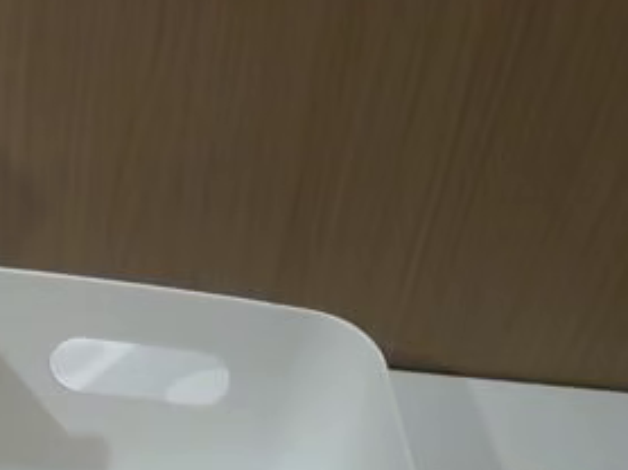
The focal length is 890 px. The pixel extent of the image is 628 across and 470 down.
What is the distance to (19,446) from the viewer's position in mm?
402

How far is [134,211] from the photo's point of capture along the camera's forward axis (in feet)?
1.60

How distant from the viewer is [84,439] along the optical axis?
40.4 centimetres

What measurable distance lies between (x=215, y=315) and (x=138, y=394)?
0.178 feet

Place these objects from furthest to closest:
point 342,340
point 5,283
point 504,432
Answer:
point 504,432 → point 342,340 → point 5,283

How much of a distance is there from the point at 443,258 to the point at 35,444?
25.8 cm

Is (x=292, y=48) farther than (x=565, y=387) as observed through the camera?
No

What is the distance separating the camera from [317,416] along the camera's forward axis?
0.40 m

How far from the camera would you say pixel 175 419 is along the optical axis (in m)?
0.41

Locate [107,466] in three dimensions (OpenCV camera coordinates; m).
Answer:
(-0.098, 0.110, 0.412)

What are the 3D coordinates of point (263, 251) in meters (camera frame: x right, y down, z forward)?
(-0.030, 0.010, 0.515)

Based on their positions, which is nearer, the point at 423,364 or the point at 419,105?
the point at 419,105

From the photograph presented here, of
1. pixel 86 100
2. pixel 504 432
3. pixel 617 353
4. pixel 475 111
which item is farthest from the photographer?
pixel 617 353

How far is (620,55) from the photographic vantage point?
0.48 m

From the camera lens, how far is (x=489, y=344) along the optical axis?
0.57 metres

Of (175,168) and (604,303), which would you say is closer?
(175,168)

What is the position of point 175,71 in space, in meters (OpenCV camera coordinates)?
(-0.071, -0.083, 0.451)

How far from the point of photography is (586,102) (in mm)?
493

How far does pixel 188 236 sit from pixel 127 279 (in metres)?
0.05

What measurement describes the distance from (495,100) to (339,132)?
0.08 metres

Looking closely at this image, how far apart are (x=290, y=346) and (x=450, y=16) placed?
187 mm

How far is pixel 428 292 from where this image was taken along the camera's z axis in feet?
1.79

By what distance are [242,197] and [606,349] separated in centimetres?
26.0
